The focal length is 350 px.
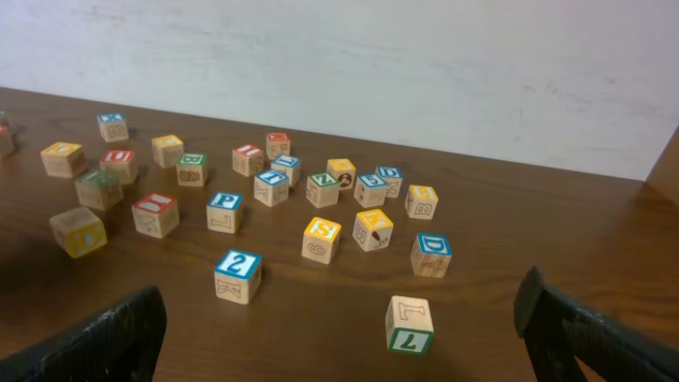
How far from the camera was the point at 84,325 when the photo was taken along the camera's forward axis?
71 mm

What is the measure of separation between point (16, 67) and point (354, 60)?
570 mm

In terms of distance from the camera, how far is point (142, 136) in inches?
20.36

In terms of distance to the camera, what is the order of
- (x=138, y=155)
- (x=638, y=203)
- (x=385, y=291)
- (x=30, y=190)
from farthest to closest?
(x=638, y=203), (x=138, y=155), (x=30, y=190), (x=385, y=291)

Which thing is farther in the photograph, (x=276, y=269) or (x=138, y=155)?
(x=138, y=155)

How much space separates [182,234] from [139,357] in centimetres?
29.2

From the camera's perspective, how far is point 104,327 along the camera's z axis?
2.82 inches

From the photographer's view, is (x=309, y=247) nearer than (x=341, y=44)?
Yes

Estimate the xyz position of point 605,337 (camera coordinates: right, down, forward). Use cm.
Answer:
(5.1, 2.8, 6.7)

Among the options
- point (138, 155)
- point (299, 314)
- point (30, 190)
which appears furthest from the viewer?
point (138, 155)

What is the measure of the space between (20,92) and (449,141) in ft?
2.463

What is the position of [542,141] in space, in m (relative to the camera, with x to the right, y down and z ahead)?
(0.358, -0.089, 0.616)

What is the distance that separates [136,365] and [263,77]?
1.806 feet

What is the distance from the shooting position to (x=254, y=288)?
0.972ft

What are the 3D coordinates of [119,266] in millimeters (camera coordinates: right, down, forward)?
(-194, 67, 305)

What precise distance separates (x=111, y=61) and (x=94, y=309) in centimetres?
47.2

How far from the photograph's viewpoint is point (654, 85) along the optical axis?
560 millimetres

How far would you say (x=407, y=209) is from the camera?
443 millimetres

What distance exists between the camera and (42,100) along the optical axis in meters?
0.578

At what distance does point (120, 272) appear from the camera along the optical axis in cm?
30.1

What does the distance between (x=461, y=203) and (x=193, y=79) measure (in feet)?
1.546

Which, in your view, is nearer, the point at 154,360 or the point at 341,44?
the point at 154,360

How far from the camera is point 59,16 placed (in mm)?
539
